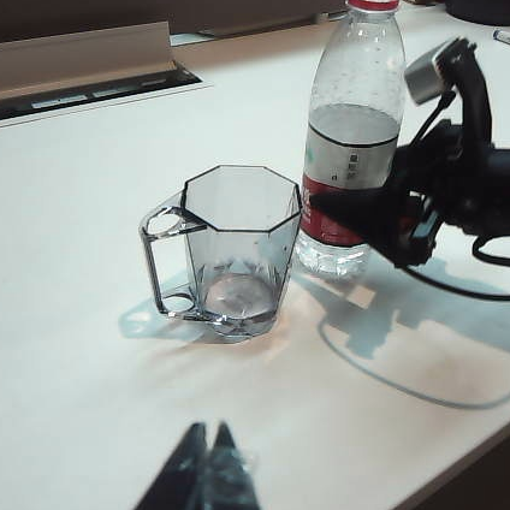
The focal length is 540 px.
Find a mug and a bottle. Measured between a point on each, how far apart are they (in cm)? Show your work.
Mug: at (237, 212), depth: about 38.4 cm
Bottle: at (357, 92), depth: about 35.5 cm
Difference across the image: about 11.1 cm
Depth difference = 38.4 - 35.5 = 2.9 cm
Total distance = sqrt(difference across the image^2 + depth difference^2) = sqrt(11.1^2 + 2.9^2) = 11.5 cm
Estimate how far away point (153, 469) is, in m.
0.312
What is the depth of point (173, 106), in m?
0.683
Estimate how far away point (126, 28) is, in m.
0.740
